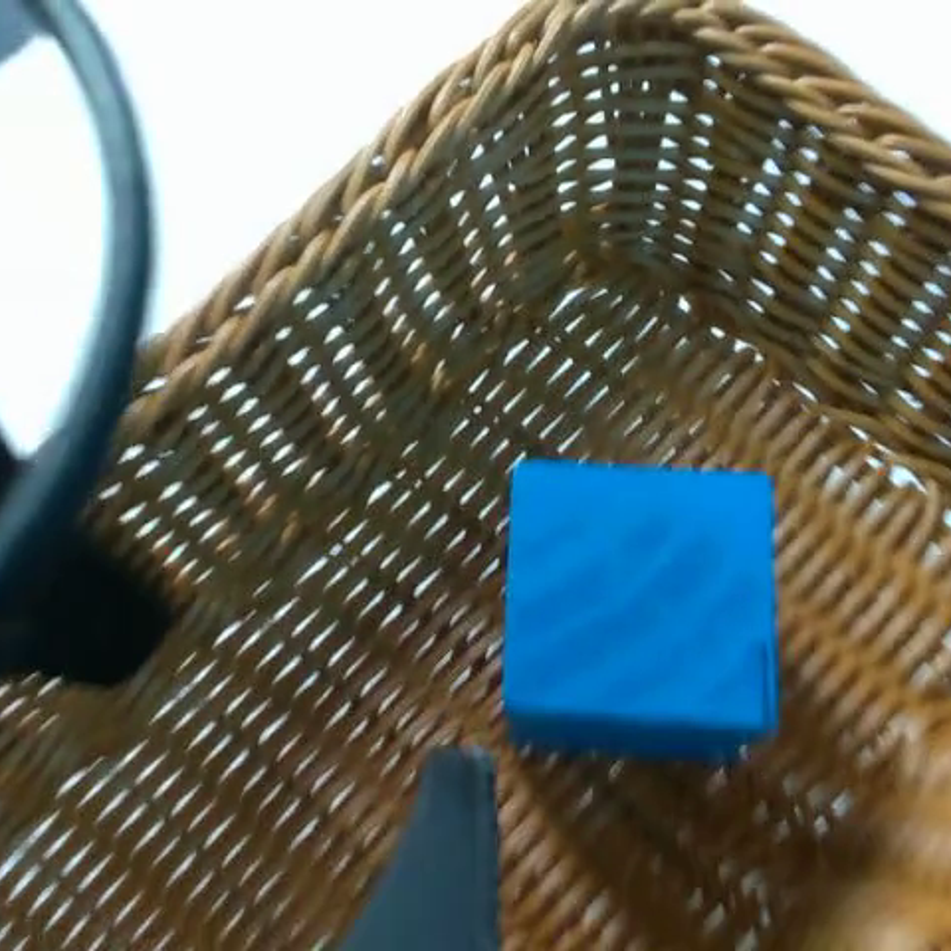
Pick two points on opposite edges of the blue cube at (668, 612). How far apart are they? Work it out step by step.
Real size ~ 5.4 cm
Edges: (505, 606), (773, 616)
Size in the image = sqrt((773 - 505)**2 + (616 - 606)**2) = 268 px
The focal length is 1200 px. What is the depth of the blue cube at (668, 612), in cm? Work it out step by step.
Distance = focal length * real size / size in the image = 1200 * 5.4 / 268 = 24.2 cm
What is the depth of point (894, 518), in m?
0.35
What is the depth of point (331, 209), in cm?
30.4
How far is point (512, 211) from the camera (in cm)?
34.6
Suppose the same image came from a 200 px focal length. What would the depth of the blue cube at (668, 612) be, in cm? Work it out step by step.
Distance = focal length * real size / size in the image = 200 * 5.4 / 268 = 4.0 cm
